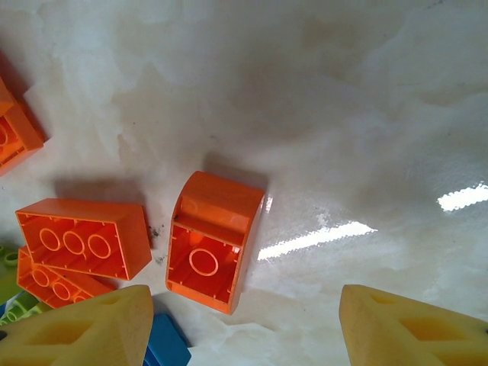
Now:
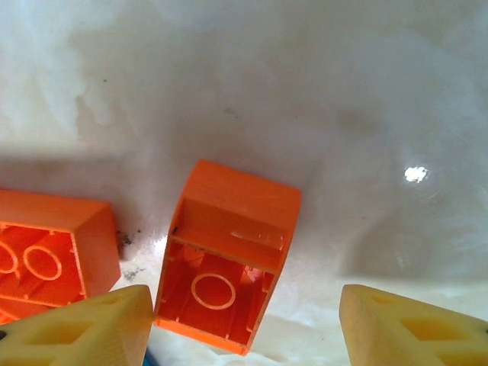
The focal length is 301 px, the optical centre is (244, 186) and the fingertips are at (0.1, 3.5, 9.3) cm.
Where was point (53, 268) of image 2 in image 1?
[106, 249]
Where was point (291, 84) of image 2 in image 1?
[250, 115]
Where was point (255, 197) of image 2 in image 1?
[230, 195]
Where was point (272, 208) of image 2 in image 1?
[240, 203]
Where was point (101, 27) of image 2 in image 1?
[129, 90]
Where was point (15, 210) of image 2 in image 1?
[82, 210]
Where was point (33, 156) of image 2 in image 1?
[94, 176]
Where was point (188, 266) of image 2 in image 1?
[189, 245]
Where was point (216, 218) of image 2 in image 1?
[203, 210]
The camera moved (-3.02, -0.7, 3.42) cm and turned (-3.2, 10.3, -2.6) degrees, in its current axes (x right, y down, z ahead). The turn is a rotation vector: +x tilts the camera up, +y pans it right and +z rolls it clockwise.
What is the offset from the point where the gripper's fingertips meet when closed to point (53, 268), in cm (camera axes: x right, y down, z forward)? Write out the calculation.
Same point in image 1: (106, 249)
Lens distortion: small
Corrected for the turn = (106, 249) rotated by (3.2, -10.3, 2.6) degrees = (33, 229)
Shift in y = 229 − 268 = -39 px
Pixels from centre = 229 − 186 = 43 px
Depth = (focal length × move down − pixels from centre × move ahead) / shift = (301 × (-0.7) − 43 × 3.42) / (-39) = (-210.7 − 147.06) / (-39) = -357.76 / (-39) = 9.2 cm
Right of the camera = (x − centre x) × depth / focal length = (53 − 244) × 9.2 / 301 = -5.8 cm
Down from the camera = (y − centre y) × depth / focal length = (268 − 186) × 9.2 / 301 = 2.5 cm
Offset = (right, down, depth) − fingertips = (-5.8, 2.5, 9.2) − (0.1, 3.5, 9.3) = (-5.9, -1.0, -0.1) cm
Between the fingers? no
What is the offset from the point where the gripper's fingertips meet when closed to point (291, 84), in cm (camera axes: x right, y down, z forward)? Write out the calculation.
Same point in image 1: (250, 115)
Lens distortion: small
Corrected for the turn = (250, 115) rotated by (3.2, -10.3, 2.6) degrees = (199, 95)
Shift in x = 199 − 291 = -92 px
Pixels from centre = 199 − 244 = -45 px
Depth = (focal length × move right − pixels from centre × move ahead) / shift = (301 × (-3.02) − (-45) × 3.42) / (-92) = (-909.02 − (-153.9)) / (-92) = -755.12 / (-92) = 8.2 cm
Right of the camera = (x − centre x) × depth / focal length = (291 − 244) × 8.2 / 301 = 1.3 cm
Down from the camera = (y − centre y) × depth / focal length = (84 − 186) × 8.2 / 301 = -2.8 cm
Offset = (right, down, depth) − fingertips = (1.3, -2.8, 8.2) − (0.1, 3.5, 9.3) = (1.2, -6.3, -1.1) cm
Between the fingers? no
